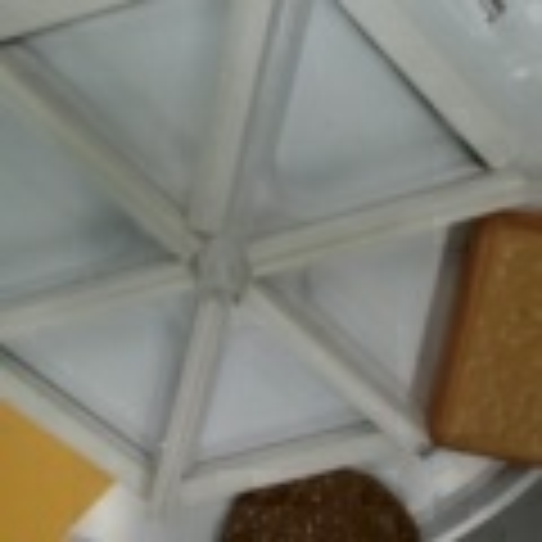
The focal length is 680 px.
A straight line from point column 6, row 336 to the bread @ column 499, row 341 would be 0.15 m long.
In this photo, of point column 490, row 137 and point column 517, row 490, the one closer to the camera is point column 490, row 137.
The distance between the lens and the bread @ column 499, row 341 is 0.21 m.
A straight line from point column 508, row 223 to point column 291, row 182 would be 0.07 m long.
